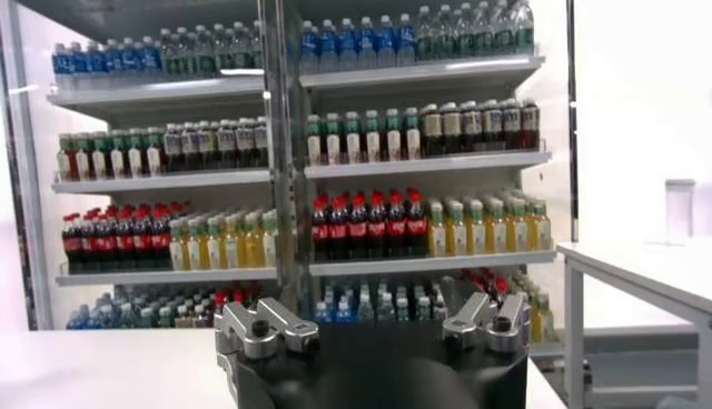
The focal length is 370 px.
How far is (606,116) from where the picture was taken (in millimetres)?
1739

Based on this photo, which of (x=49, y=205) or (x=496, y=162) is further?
(x=49, y=205)

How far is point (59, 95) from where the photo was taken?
141.3 centimetres

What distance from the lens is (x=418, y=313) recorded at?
1.330 metres

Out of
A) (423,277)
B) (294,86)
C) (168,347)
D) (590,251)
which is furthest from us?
(423,277)

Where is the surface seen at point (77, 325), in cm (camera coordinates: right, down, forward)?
(-108.1, 44.4, 139.6)

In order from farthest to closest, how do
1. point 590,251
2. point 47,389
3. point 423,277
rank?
point 423,277
point 590,251
point 47,389

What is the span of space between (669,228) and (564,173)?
0.597 metres

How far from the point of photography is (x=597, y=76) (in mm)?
1720

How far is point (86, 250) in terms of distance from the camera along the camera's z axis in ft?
4.613

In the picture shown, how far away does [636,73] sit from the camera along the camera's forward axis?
1.725 metres

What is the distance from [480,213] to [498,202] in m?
0.078

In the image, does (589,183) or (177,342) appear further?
(589,183)

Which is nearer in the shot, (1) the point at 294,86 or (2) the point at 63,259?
(1) the point at 294,86

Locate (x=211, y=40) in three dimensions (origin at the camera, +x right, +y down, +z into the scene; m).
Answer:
(-0.564, -0.639, 1.391)

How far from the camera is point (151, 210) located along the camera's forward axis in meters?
1.482

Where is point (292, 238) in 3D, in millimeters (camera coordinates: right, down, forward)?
(-231, 100, 1250)

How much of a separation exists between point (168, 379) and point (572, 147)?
1238 mm

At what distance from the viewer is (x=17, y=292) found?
2059 mm

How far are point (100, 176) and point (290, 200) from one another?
0.791 m

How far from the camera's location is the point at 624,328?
1759 mm

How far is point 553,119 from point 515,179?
30.8 cm

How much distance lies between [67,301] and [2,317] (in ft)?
1.400
